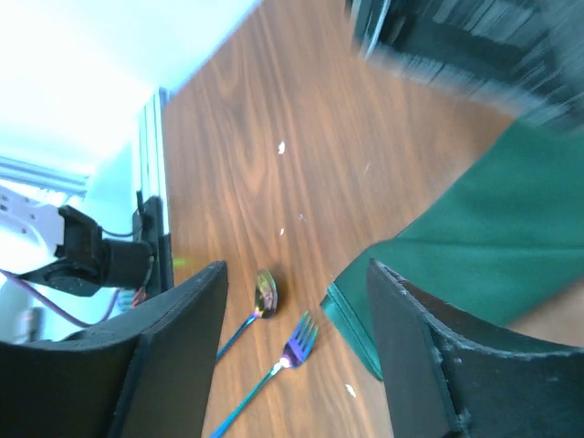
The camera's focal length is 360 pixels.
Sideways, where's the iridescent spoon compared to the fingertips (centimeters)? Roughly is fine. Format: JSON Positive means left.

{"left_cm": 3}

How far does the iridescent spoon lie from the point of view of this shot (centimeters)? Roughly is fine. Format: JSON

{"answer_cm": 32}

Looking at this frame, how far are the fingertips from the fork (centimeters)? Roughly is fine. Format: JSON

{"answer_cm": 17}

